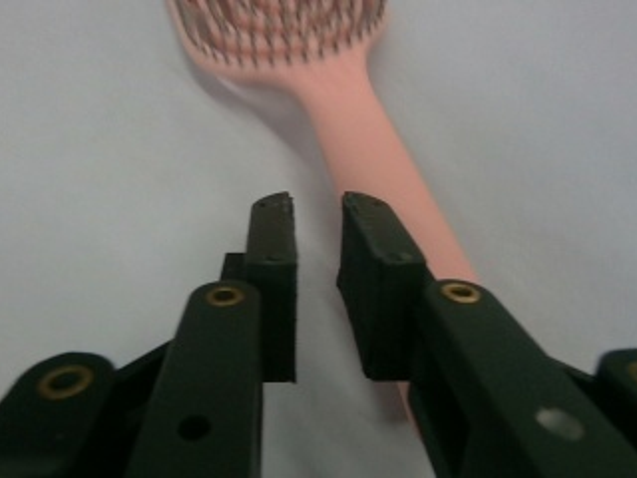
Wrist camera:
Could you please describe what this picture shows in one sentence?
A dark two-fingered gripper is positioned over a pink hairbrush lying on a plain white surface.
What's the range from the camera to point (247, 46)?
Approximately 0.131 m
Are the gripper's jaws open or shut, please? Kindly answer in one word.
Open
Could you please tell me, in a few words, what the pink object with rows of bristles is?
A hairbrush
Looking at this photo, is point (482, 42) farther from the camera than point (227, 425)? Answer yes or no.
Yes
Estimate the camera's range to the brush handle at (363, 130).
Approximately 0.111 m
Distance, point (432, 50) to the brush handle at (363, 130)?
Approximately 0.068 m
